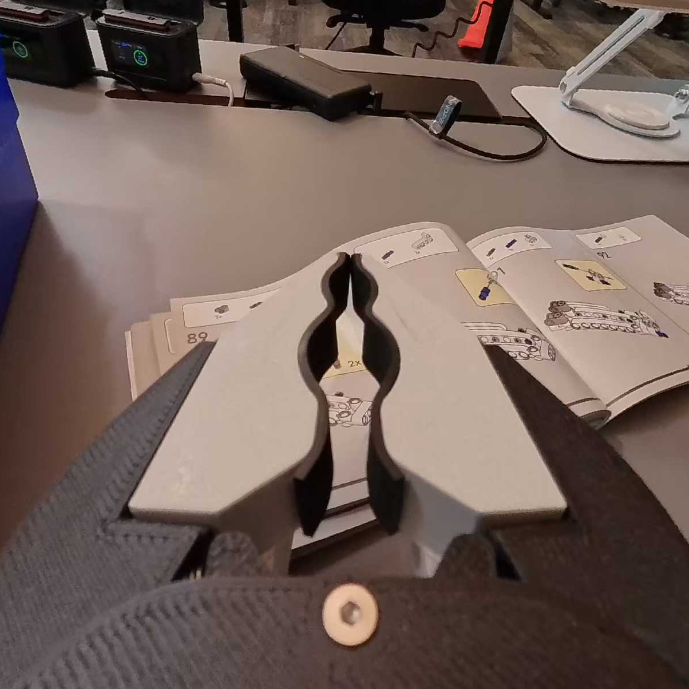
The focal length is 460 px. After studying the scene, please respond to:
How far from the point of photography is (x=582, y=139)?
41.1 centimetres

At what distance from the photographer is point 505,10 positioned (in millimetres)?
1657

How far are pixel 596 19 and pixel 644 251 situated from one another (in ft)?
15.675

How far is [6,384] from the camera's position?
0.206m

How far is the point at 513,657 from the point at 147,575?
0.043 metres

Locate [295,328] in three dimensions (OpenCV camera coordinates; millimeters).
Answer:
(-10, -4, 100)

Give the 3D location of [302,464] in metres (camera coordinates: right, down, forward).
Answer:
(-0.006, 0.018, 0.073)

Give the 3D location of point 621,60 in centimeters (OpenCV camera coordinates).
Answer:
(192.9, -197.8, 295.2)

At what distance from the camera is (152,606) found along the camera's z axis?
55 millimetres

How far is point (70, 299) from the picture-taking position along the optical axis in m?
0.240

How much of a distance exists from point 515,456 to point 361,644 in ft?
0.116

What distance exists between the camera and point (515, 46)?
2943 millimetres

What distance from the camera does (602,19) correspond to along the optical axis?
367.4 centimetres

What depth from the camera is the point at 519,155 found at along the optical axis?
377mm

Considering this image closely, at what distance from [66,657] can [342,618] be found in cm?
2.8

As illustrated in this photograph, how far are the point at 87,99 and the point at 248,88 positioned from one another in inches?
5.52

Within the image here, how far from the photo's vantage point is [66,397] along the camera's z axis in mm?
204
